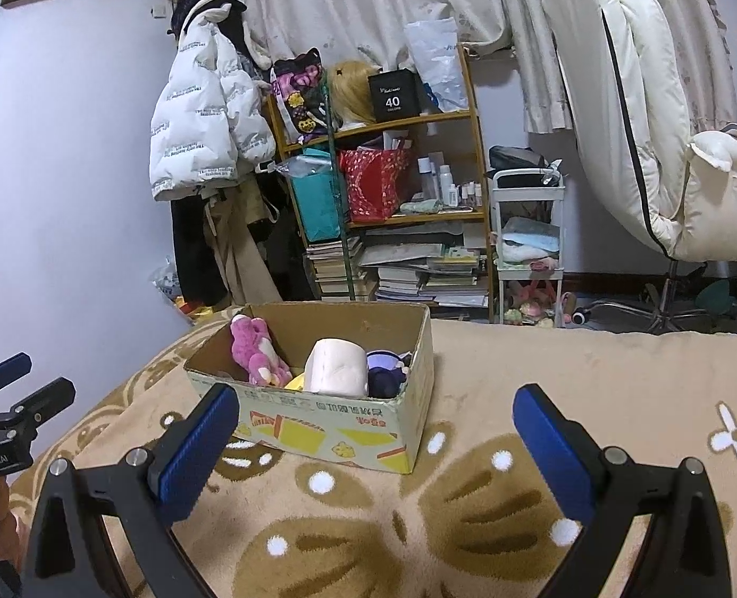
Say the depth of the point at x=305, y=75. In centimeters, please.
That's 91.6 centimeters.
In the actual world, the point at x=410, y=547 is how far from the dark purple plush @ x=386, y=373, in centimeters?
The distance is about 16.7 centimeters.
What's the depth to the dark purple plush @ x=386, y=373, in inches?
Its depth is about 12.1 inches.
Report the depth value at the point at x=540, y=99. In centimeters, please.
Roughly 79.7 centimeters.
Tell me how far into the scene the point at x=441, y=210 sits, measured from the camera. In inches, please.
Depth: 40.9 inches.
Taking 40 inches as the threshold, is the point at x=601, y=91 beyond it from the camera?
no
